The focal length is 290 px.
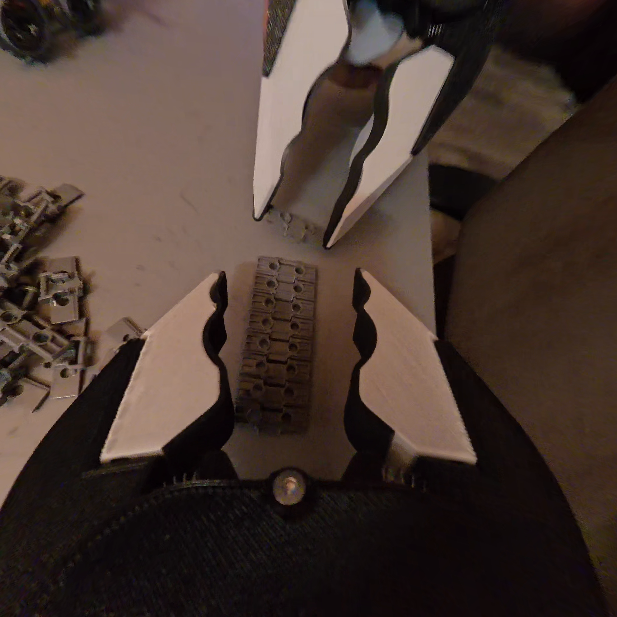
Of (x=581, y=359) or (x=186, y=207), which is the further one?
(x=186, y=207)

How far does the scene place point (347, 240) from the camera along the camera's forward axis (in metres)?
0.205

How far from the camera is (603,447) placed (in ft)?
0.420

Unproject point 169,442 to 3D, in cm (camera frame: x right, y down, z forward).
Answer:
(-3.0, 2.9, 6.2)

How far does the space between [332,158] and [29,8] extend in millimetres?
213

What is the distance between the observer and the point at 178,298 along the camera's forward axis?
15.8 centimetres

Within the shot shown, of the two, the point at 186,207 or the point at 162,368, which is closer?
the point at 162,368

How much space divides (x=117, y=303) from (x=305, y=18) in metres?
0.157

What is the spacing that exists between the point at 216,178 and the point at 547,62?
0.311 metres

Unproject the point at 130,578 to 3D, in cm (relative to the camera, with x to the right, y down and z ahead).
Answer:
(-2.6, 3.9, 4.1)

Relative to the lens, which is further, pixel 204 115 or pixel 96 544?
pixel 204 115

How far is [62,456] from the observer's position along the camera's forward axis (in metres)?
0.058

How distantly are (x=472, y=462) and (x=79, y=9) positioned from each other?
0.340 metres

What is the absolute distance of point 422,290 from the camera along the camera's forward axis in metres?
0.206

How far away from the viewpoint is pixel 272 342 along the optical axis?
157mm

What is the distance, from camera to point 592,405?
0.435 ft

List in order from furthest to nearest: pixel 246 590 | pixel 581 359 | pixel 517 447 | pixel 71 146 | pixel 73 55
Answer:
pixel 73 55 > pixel 71 146 > pixel 581 359 > pixel 517 447 > pixel 246 590

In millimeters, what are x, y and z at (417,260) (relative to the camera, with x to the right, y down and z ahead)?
(79, -35, 216)

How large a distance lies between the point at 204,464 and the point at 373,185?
0.147 metres

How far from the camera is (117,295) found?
0.490 ft

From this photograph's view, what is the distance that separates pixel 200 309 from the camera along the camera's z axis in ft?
0.340

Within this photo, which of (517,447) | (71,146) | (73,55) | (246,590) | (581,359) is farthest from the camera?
(73,55)

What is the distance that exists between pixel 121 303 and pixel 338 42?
16.0 centimetres
